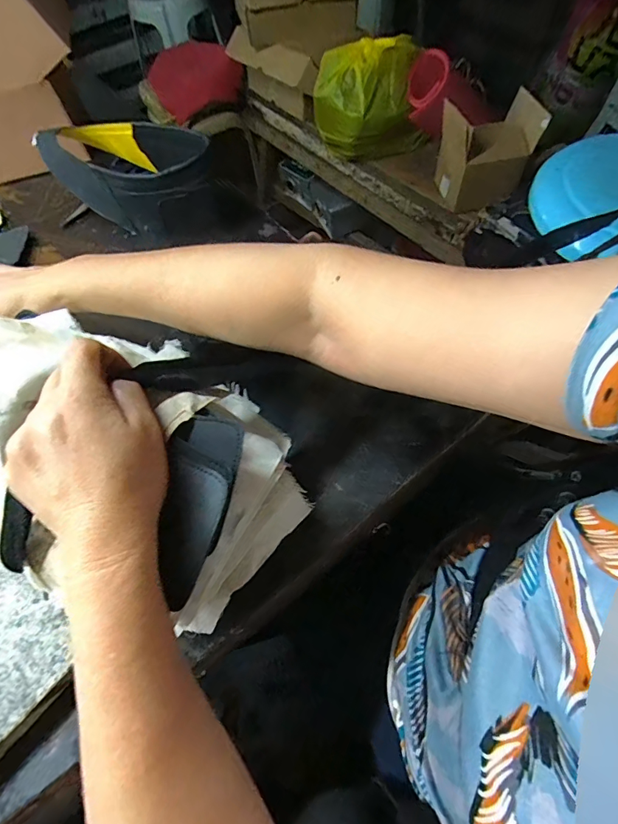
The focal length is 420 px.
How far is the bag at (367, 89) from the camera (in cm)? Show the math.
Opposite edges: (366, 37), (366, 159)
True size ≈ 27.4 cm
Size in pixels = 159 - 37 = 122 px
Depth = focal length · true size / size in pixels = 420 · 27.4 / 122 = 94.3 cm
